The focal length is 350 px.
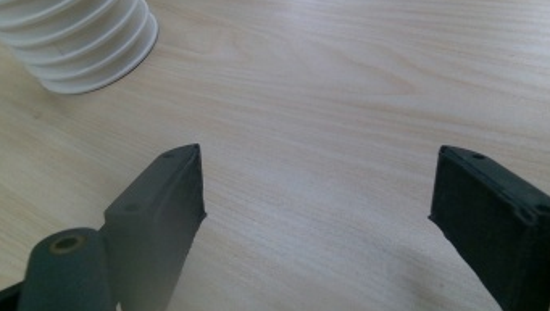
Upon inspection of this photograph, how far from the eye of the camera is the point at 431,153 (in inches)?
5.92

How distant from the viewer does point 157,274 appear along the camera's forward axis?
72 millimetres

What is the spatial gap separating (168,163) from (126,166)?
10.5 centimetres

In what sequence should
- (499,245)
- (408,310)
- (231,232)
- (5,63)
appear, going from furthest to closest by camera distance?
1. (5,63)
2. (231,232)
3. (408,310)
4. (499,245)

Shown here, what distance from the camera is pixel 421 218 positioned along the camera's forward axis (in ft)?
0.446

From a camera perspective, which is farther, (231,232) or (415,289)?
(231,232)

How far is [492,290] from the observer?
0.076 m

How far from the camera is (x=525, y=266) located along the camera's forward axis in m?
0.067

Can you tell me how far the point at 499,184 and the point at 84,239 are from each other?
0.085 m

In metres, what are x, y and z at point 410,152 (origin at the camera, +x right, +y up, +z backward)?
(0.060, 0.001, -0.153)

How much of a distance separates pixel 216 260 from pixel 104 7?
15.5 centimetres

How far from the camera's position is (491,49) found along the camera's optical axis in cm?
17.6

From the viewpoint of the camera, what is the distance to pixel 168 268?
0.256ft

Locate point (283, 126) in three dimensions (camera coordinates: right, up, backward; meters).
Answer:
(0.004, 0.015, -0.176)

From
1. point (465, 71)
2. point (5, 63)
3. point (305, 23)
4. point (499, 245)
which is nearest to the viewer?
point (499, 245)

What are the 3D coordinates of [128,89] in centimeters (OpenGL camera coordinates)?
(-9.0, 4.1, -21.8)

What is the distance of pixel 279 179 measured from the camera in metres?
0.159

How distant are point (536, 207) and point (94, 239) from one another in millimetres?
84

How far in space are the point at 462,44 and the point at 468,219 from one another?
13.5 cm

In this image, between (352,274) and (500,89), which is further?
(500,89)

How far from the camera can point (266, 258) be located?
140mm

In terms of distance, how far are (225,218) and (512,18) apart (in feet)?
0.608

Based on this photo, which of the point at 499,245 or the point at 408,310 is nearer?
the point at 499,245
